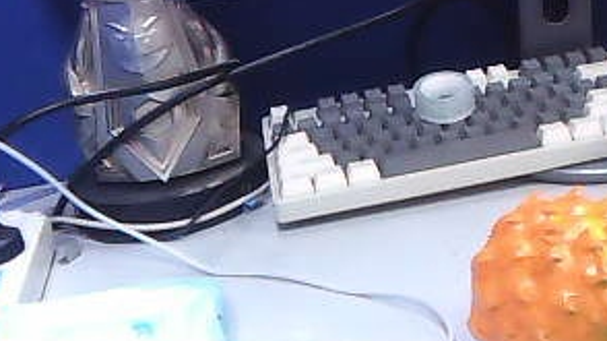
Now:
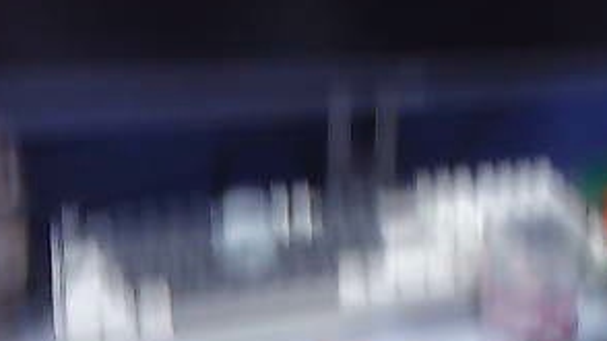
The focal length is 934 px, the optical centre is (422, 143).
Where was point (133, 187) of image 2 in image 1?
[330, 54]
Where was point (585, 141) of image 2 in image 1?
out of view
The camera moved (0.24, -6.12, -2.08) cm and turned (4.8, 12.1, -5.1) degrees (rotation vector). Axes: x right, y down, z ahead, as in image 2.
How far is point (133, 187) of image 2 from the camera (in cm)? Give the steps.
Same point in image 1: (330, 54)
Lens distortion: small
Corrected for the turn = (330, 54) rotated by (-4.8, -12.1, 5.1) degrees = (130, 113)
Shift in y = 113 - 187 = -74 px
Pixels from centre = 113 - 143 = -30 px
Depth = (focal length * move down - pixels from centre * move ahead) / shift = (934 * (-6.12) - (-30) * (-2.08)) / (-74) = (-5716.08 - 62.4) / (-74) = -5778.48 / (-74) = 78.1 cm
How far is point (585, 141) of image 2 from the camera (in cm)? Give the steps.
Same point in image 1: out of view, so can't triangulate
Depth: about 94.3 cm
